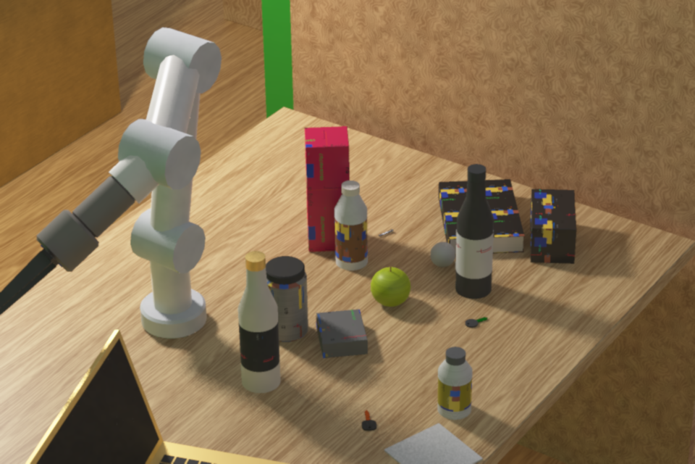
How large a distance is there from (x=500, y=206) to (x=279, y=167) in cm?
44.2

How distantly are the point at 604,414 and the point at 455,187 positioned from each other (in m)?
0.594

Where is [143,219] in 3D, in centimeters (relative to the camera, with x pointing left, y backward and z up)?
(32.0, -291.7, 2.0)

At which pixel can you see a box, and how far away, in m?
(342, 333), 2.930 m

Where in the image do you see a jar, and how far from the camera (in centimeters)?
(289, 296), 290.8 centimeters

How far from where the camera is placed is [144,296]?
3.074 m

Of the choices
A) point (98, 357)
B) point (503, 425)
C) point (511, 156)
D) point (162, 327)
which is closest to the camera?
point (98, 357)

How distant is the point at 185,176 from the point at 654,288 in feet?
2.883

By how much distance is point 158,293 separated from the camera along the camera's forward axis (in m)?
2.955

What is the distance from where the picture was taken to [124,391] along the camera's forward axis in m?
2.643

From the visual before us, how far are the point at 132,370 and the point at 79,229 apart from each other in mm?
224

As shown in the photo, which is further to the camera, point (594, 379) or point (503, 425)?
point (594, 379)

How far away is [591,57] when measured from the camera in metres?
3.203

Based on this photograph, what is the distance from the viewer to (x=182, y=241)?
2887 mm

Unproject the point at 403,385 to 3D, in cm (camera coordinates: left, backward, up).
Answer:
(-8.6, -286.2, -23.6)

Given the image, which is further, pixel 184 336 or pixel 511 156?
pixel 511 156

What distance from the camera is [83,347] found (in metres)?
2.956

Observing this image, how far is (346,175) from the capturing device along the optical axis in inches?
122.14

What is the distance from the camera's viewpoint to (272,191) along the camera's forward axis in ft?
10.997
